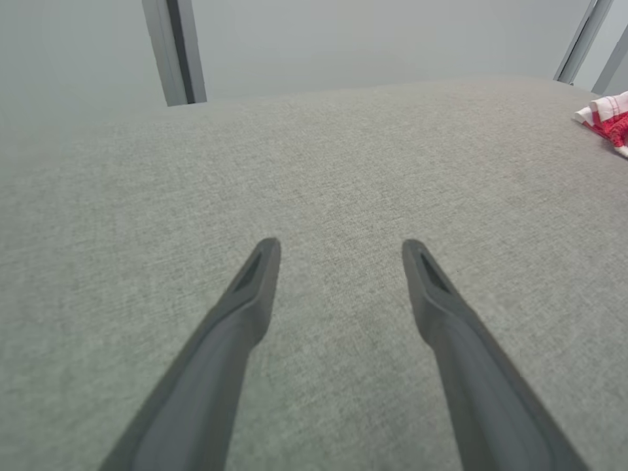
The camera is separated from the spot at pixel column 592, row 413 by 10.9 cm.
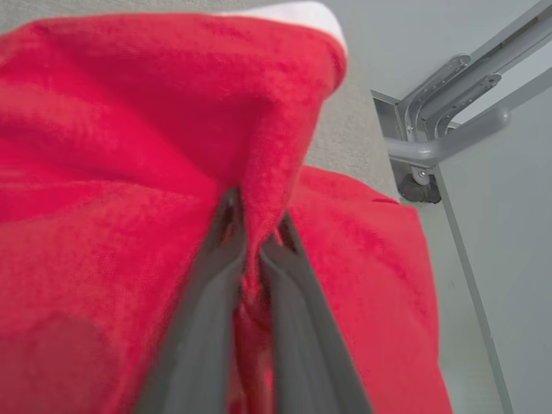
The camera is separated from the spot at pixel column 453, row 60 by 82.3 cm.
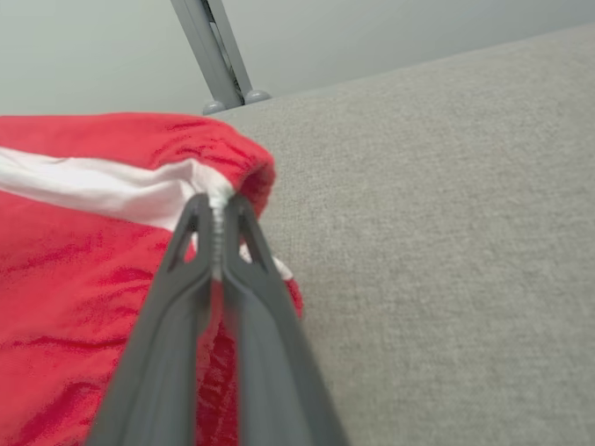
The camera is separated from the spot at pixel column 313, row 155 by 25.8 cm.
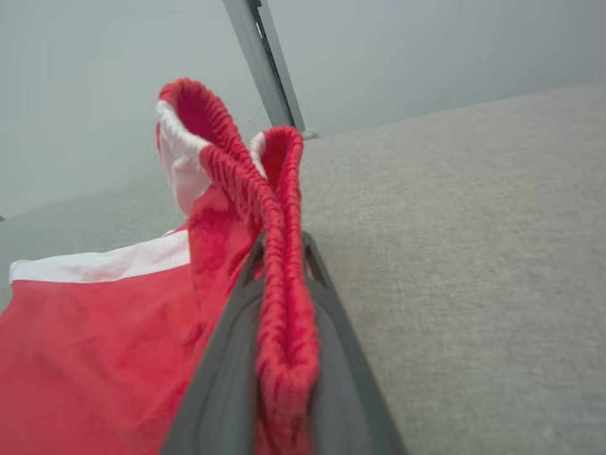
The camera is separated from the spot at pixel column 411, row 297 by 15.5 cm.
